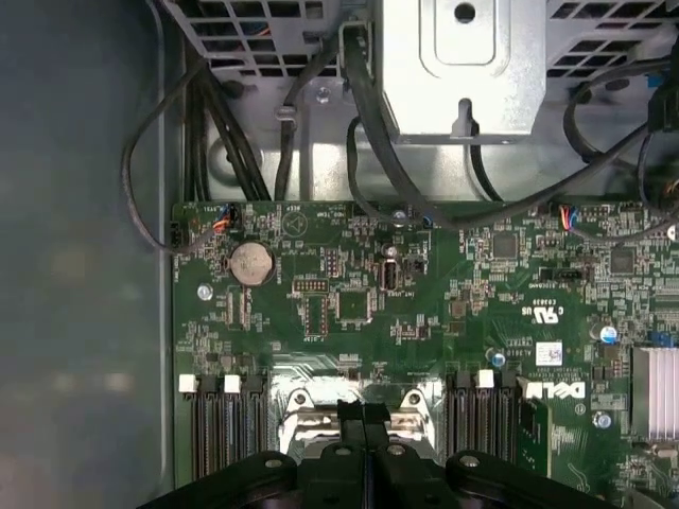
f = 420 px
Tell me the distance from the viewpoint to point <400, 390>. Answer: 20.7 centimeters.
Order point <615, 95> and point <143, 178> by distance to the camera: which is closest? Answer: Point <143, 178>.
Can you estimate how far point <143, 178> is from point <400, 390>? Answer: 15.5 centimeters.
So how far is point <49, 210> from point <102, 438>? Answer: 8.4 centimeters.
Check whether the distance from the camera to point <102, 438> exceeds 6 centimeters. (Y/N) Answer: Y.
